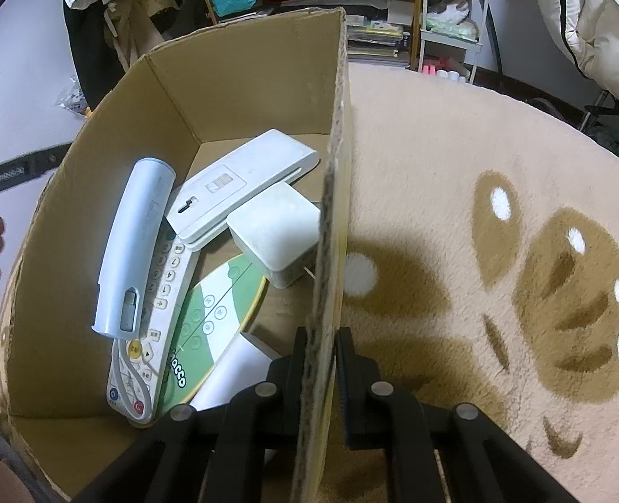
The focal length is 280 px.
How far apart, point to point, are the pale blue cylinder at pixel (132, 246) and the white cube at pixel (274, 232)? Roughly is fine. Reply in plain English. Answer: approx 9 centimetres
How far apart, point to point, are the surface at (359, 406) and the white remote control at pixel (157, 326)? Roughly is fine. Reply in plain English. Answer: approx 13 centimetres
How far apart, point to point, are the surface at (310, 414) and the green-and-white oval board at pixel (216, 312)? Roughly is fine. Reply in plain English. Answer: approx 11 centimetres
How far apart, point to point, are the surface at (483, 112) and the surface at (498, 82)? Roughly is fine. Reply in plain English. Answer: approx 107 centimetres
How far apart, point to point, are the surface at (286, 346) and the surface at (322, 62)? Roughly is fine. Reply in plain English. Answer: approx 18 centimetres
